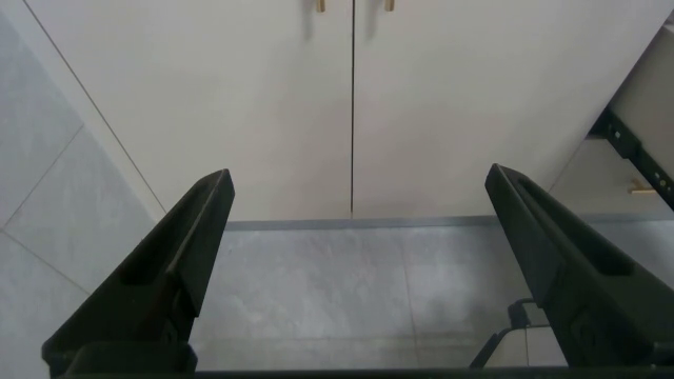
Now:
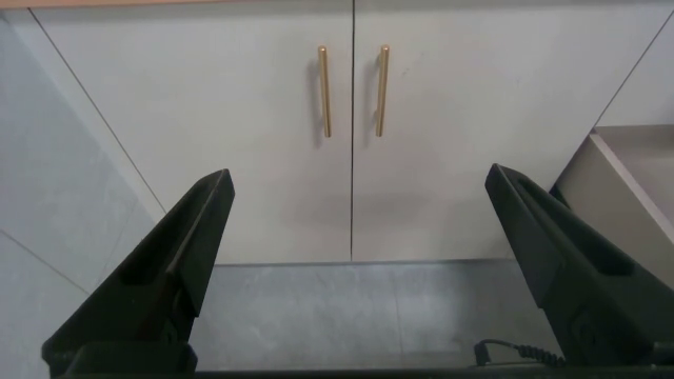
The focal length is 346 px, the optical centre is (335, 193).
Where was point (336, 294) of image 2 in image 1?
[334, 260]
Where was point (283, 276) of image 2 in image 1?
[272, 241]
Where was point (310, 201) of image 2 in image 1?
[300, 129]
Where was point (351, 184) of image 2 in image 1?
[351, 102]
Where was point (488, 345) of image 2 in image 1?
[526, 306]
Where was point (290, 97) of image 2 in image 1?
out of view
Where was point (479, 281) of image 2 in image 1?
[501, 246]
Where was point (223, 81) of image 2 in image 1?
out of view
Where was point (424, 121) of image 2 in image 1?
out of view
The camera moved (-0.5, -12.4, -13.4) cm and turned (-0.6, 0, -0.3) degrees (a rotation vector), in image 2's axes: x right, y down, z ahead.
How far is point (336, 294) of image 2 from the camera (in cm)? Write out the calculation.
In image 1: (334, 260)
Lens distortion: small
With the camera's turn undone = (334, 260) rotated by (0.6, 0, 0.3) degrees = (334, 256)
Shift in y = 256 − 294 = -38 px
Pixels from centre = 256 − 193 = 63 px
Depth = (focal length × move down − pixels from centre × move ahead) / shift = (346 × (-12.4) − 63 × (-13.4)) / (-38) = (-4290.4 − (-844.2)) / (-38) = -3446.2 / (-38) = 90.7 cm
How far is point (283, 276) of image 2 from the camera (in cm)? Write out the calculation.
In image 1: (272, 241)
Lens distortion: small
With the camera's turn undone = (272, 241) rotated by (0.6, 0, 0.3) degrees = (272, 237)
Shift in y = 237 − 276 = -39 px
Pixels from centre = 237 − 193 = 44 px
Depth = (focal length × move down − pixels from centre × move ahead) / shift = (346 × (-12.4) − 44 × (-13.4)) / (-39) = (-4290.4 − (-589.6)) / (-39) = -3700.8 / (-39) = 94.9 cm
